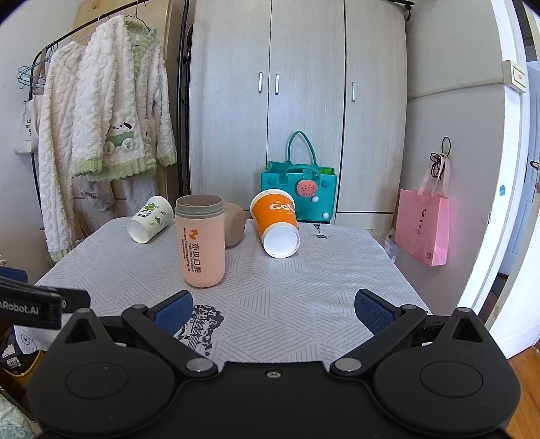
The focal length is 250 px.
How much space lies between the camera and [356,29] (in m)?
0.854

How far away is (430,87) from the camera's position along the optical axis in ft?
2.743

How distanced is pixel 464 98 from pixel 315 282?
0.912 metres

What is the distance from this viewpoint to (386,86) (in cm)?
98.2

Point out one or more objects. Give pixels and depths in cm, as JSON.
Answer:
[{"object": "wardrobe", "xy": [304, 101], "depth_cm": 99.9}, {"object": "grey patterned cloth", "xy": [304, 287], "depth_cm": 33.6}, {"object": "brown cup", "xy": [235, 223], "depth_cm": 41.4}, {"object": "pink paper bag", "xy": [424, 225], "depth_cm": 86.9}, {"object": "orange cup", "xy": [277, 225], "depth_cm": 38.9}, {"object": "teal bag", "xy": [299, 189], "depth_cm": 93.6}]

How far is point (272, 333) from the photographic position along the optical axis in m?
0.255

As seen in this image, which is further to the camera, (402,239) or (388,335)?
(402,239)

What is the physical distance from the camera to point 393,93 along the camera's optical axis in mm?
997

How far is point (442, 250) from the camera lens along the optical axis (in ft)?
2.579

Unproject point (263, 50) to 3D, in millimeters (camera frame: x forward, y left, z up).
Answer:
(889, 40, 816)

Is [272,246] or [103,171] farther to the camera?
[103,171]

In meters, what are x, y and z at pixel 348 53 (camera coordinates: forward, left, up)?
(0.911, -0.354, 0.847)

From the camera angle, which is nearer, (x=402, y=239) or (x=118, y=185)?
(x=402, y=239)

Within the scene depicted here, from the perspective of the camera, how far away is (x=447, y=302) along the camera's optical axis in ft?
2.529

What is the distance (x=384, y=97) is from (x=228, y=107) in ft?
2.457

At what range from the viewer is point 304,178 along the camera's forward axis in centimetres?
93.1

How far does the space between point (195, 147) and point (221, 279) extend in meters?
0.887

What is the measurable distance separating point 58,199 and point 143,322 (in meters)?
1.011
